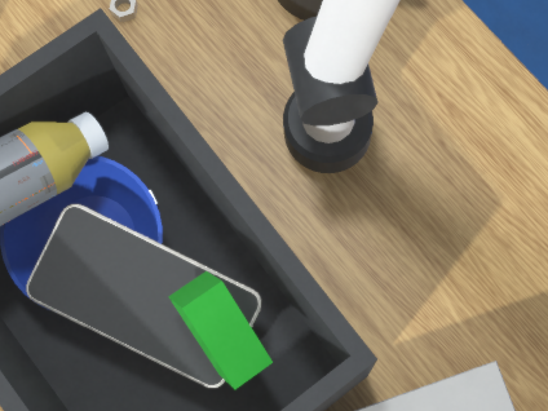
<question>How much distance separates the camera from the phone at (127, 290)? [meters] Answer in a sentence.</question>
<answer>I'd say 0.692 meters.</answer>
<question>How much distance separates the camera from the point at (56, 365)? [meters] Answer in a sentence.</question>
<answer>I'd say 0.732 meters.</answer>
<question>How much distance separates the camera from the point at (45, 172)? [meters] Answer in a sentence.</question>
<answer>I'd say 0.662 meters.</answer>
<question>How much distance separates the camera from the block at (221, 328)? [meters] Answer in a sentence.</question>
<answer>I'd say 0.639 meters.</answer>
